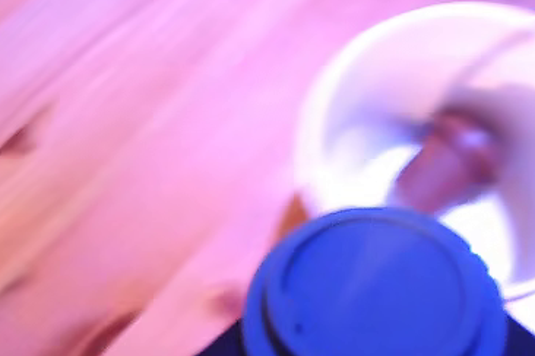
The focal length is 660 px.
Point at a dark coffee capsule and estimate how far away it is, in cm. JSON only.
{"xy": [373, 318], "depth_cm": 7.8}
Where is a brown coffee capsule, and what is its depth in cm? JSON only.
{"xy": [453, 164], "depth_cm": 22.1}
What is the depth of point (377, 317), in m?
0.078
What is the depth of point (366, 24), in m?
0.276
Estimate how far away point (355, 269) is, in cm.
8.3
